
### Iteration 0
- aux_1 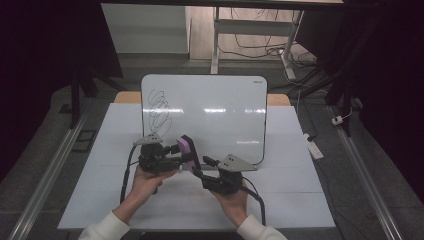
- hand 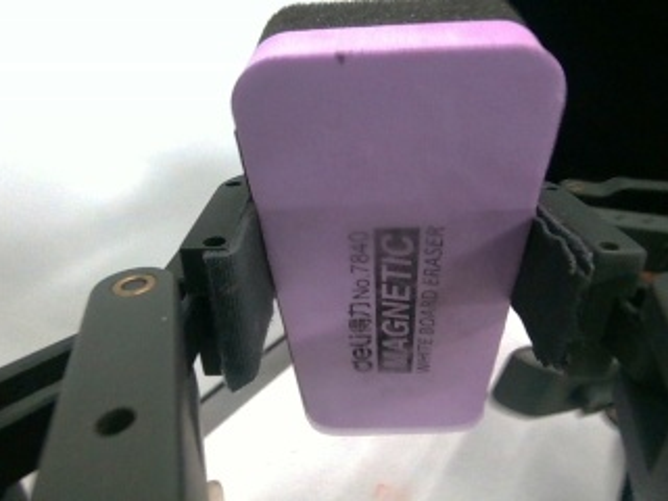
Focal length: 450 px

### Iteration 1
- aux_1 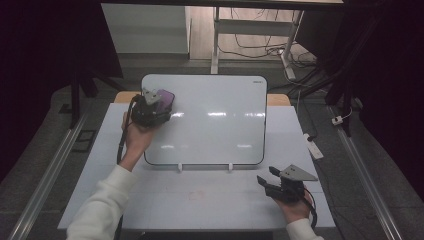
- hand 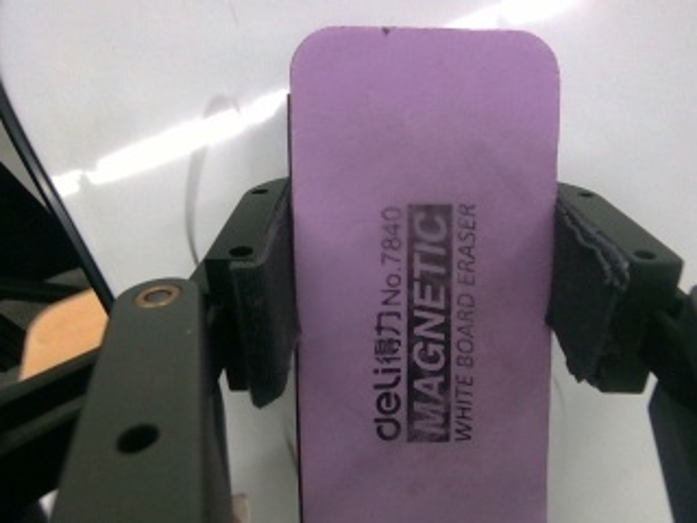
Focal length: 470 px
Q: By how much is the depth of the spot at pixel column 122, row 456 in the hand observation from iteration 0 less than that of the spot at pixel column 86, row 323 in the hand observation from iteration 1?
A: 36.8 cm
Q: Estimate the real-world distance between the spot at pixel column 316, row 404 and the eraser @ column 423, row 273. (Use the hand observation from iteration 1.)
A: 3.5 cm
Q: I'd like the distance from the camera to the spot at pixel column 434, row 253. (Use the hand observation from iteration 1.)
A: 9.6 cm
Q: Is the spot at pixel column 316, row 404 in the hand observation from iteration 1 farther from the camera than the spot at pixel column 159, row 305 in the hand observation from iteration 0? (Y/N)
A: Y
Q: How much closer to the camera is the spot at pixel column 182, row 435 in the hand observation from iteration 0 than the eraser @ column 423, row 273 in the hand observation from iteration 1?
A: 4.2 cm
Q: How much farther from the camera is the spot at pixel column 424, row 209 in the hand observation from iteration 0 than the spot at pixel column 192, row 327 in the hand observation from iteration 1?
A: 2.5 cm
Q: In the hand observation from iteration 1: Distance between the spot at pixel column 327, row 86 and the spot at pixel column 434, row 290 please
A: 4.6 cm
